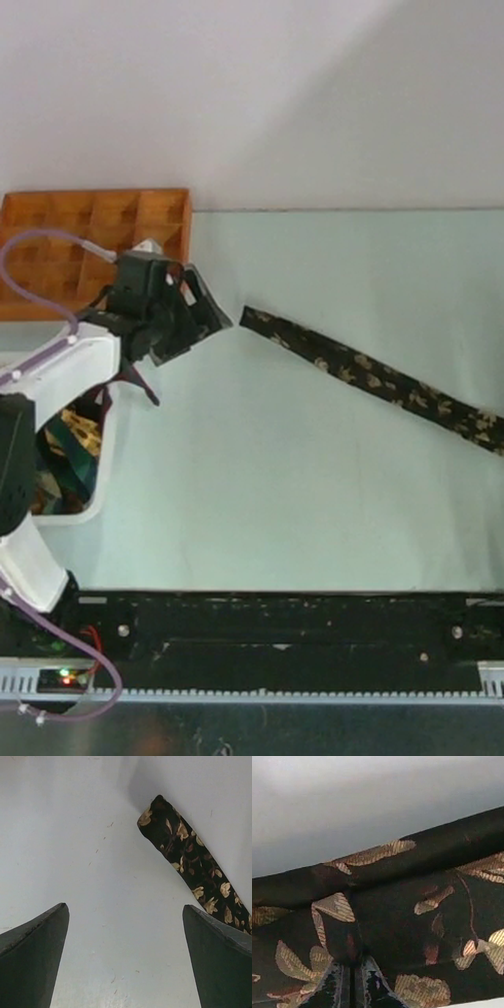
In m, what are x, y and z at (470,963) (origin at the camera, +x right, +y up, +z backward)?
(0.030, -0.027, -0.146)

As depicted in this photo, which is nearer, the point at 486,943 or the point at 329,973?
the point at 329,973

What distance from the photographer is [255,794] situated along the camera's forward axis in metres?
0.15

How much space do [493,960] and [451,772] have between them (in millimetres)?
61

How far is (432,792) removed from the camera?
14.3 cm

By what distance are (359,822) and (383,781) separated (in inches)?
0.64

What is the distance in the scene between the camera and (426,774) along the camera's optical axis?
14.1cm

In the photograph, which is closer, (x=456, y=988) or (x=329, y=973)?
(x=329, y=973)

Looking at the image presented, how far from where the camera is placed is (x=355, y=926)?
0.475 ft

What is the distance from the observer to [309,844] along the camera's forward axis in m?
0.16

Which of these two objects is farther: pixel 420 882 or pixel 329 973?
pixel 420 882

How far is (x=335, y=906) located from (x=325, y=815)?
0.03m

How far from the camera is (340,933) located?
5.74 inches

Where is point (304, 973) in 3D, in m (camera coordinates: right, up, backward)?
(-0.026, -0.032, -0.154)

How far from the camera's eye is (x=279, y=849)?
0.531 feet

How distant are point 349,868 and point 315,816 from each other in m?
0.02

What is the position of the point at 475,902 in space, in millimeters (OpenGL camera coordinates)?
(30, -6, -138)

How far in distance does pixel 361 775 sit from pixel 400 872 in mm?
34

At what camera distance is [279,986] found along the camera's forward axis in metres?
0.16

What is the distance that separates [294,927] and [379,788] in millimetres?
55

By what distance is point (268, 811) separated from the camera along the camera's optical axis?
0.16m
